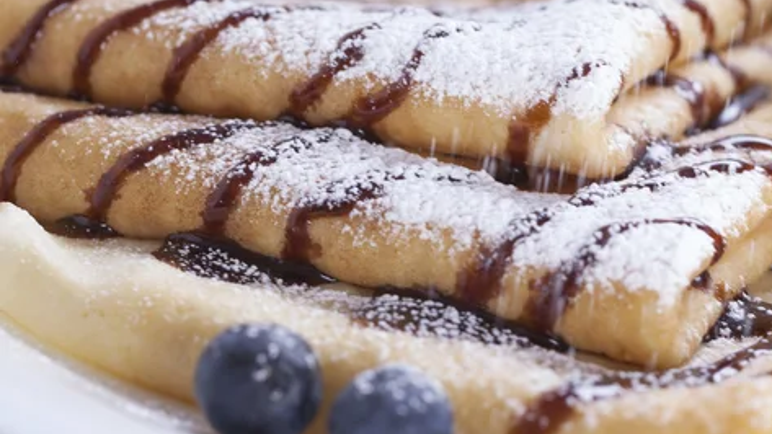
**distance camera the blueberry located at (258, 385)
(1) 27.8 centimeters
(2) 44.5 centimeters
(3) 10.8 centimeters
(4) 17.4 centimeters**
(1) 27.8 centimeters

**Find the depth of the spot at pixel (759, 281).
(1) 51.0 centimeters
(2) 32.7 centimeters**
(2) 32.7 centimeters

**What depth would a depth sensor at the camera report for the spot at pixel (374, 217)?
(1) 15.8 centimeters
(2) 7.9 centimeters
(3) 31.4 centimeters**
(3) 31.4 centimeters

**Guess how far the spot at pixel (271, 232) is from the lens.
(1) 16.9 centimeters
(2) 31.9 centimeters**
(2) 31.9 centimeters

